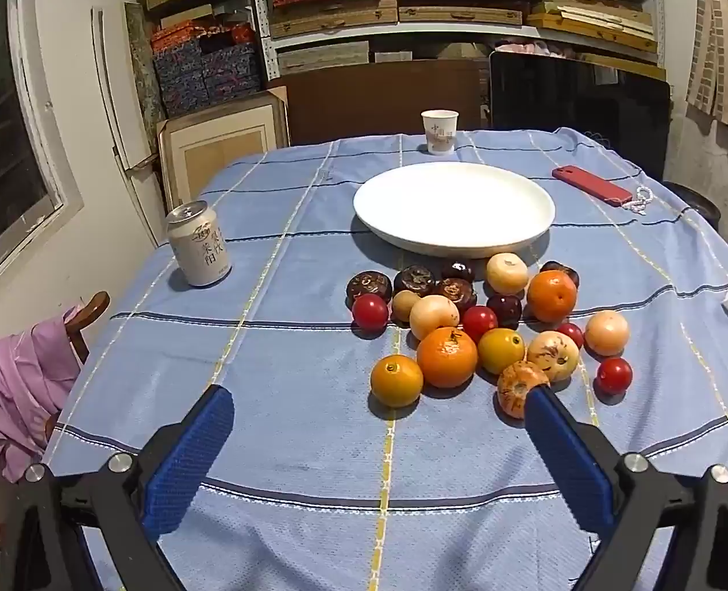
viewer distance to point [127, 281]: 1309 millimetres
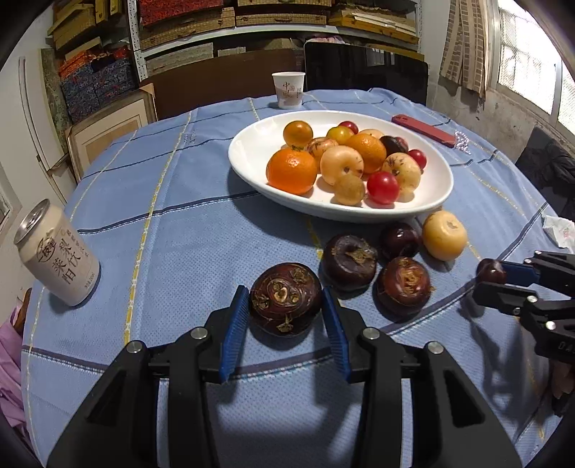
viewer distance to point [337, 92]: 537 millimetres
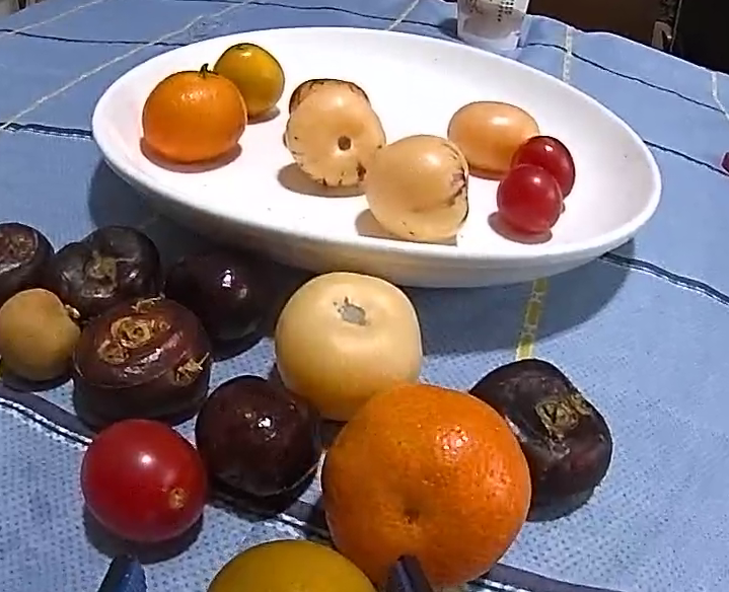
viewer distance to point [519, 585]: 144 millimetres
